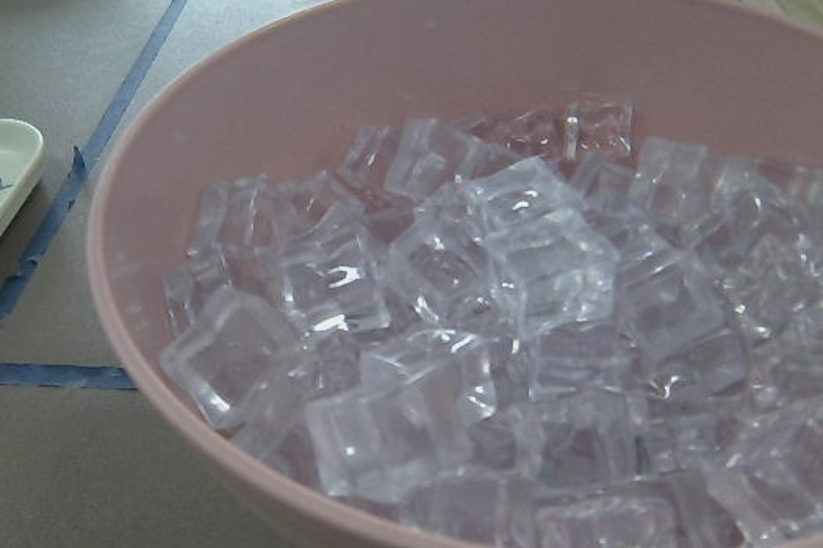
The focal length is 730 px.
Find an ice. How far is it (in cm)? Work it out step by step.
Location: (222, 360)
Opposite edges: (193, 397), (272, 309)
Span in pixels = sqrt((272 - 193)^2 + (397 - 309)^2) = 118 px
Real span ≈ 2.8 cm
Distance = focal length * real span / span in pixels = 730 * 2.8 / 118 = 17.3 cm
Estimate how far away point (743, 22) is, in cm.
21.1
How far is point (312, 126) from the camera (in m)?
0.234
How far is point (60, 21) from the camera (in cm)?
46.2
